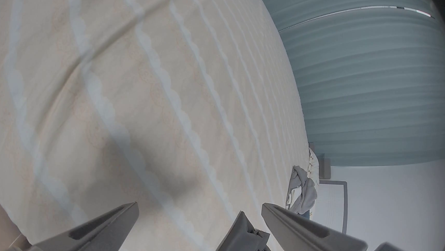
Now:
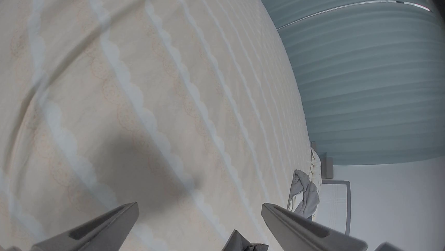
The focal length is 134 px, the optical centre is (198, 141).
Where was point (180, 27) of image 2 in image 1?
[197, 26]
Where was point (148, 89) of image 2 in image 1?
[174, 75]
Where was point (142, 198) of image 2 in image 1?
[167, 166]
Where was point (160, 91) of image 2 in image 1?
[184, 78]
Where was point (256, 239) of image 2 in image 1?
[259, 226]
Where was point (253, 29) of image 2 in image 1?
[257, 32]
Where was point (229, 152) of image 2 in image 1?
[237, 137]
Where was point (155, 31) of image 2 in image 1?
[178, 28]
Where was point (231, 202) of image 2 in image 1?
[238, 183]
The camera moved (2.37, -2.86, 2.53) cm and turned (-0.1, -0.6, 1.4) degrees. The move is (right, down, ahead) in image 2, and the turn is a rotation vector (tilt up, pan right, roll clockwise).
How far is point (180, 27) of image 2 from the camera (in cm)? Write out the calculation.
Same point in image 1: (197, 26)
Lens distortion: too large to triangulate
Depth ≈ 16.6 cm
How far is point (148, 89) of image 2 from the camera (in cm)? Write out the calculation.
Same point in image 1: (174, 75)
Lens distortion: too large to triangulate
Depth ≈ 13.7 cm
